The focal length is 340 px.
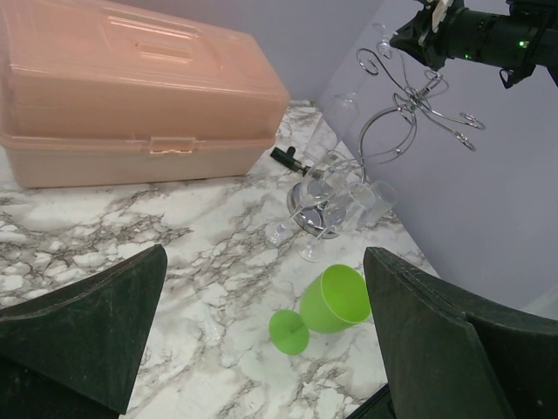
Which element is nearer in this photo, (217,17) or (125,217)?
(125,217)

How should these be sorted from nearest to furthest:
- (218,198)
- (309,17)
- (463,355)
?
(463,355)
(218,198)
(309,17)

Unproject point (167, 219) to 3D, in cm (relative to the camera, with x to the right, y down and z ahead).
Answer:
(-19.5, 1.0, 58.6)

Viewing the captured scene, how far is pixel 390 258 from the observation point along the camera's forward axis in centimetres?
12.3

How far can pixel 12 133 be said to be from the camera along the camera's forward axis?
41.2 cm

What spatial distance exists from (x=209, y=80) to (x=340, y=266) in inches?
13.12

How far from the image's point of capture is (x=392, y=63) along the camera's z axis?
0.878 metres

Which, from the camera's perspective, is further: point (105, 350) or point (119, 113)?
point (119, 113)

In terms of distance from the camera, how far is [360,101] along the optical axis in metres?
0.969

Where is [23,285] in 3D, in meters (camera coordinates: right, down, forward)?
(-0.330, 0.092, 0.431)

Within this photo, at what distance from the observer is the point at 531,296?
0.726 m

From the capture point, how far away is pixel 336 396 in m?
0.541

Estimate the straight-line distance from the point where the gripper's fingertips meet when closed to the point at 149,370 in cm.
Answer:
38.5

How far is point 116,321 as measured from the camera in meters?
0.103

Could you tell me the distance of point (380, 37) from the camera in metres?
0.888

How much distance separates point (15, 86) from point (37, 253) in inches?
8.53

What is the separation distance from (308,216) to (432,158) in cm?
36.3

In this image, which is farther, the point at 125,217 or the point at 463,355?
the point at 125,217

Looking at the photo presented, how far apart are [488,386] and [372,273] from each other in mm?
73

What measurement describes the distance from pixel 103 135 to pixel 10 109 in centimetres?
10.4

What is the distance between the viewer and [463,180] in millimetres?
791

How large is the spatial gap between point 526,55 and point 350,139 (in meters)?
0.619

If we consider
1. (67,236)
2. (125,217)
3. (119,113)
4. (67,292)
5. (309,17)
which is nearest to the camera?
(67,292)

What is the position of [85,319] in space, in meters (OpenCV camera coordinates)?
(-0.050, 0.027, 0.086)

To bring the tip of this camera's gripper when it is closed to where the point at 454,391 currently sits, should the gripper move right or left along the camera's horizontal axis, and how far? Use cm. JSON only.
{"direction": "right", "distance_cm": 4.5}

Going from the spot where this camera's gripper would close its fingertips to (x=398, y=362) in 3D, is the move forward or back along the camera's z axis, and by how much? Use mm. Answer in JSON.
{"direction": "back", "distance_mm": 39}

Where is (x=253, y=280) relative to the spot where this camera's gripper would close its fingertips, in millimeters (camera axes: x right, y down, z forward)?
(-42, 98, 445)
